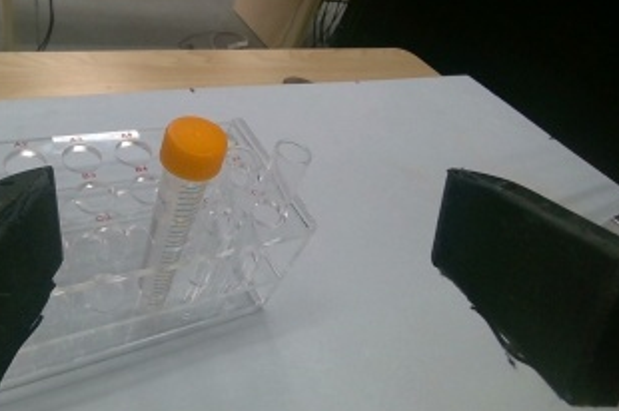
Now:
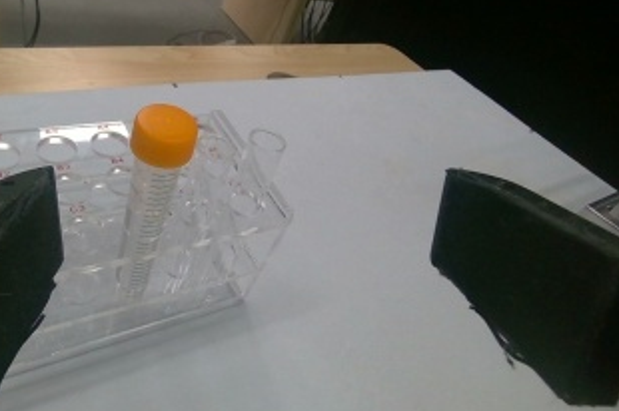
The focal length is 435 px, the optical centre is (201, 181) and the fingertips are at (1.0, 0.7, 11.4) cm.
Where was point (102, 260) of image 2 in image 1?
[127, 269]
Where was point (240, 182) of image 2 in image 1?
[263, 192]
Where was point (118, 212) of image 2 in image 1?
[139, 219]
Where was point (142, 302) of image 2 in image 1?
[164, 310]
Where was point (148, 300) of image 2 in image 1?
[169, 308]
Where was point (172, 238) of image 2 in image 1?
[195, 247]
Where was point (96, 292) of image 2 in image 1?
[119, 300]
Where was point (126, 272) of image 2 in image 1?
[149, 280]
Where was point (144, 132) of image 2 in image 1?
[175, 145]
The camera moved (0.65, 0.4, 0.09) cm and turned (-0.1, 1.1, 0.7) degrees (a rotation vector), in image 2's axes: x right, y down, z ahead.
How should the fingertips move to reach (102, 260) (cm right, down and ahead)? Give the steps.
Same point in image 1: (127, 269)
Lens distortion: small
Corrected for the turn = (127, 269) rotated by (0.1, -1.1, -0.7) degrees = (119, 269)
Disparity in x = 119 - 102 = 17 px
Pixels from centre = 119 - 201 = -82 px
Depth = (focal length * move right - pixels from centre * move ahead) / disparity = (435 * 0.65 - (-82) * 0.09) / 17 = (282.75 - (-7.38)) / 17 = 290.13 / 17 = 17.1 cm
Right of the camera = (x - centre x) * depth / focal length = (102 - 201) * 17.1 / 435 = -3.9 cm
Down from the camera = (y - centre y) * depth / focal length = (260 - 181) * 17.1 / 435 = 3.1 cm
From the fingertips = (right, down, depth) - fingertips = (-3.9, 3.1, 17.1) - (1.0, 0.7, 11.4) = (-4.9, 2.4, 5.7) cm
Between the fingers? no
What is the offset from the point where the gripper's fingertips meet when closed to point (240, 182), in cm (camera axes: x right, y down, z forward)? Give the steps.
Same point in image 1: (263, 192)
Lens distortion: small, but there's too little parallax to triangulate reliably
Depth: about 20.2 cm
Right of the camera = (x - centre x) * depth / focal length = (240 - 201) * 20.2 / 435 = 1.8 cm
Down from the camera = (y - centre y) * depth / focal length = (182 - 181) * 20.2 / 435 = 0.0 cm
From the fingertips = (right, down, depth) - fingertips = (1.8, 0.0, 20.2) - (1.0, 0.7, 11.4) = (0.8, -0.7, 8.8) cm
Between the fingers? no
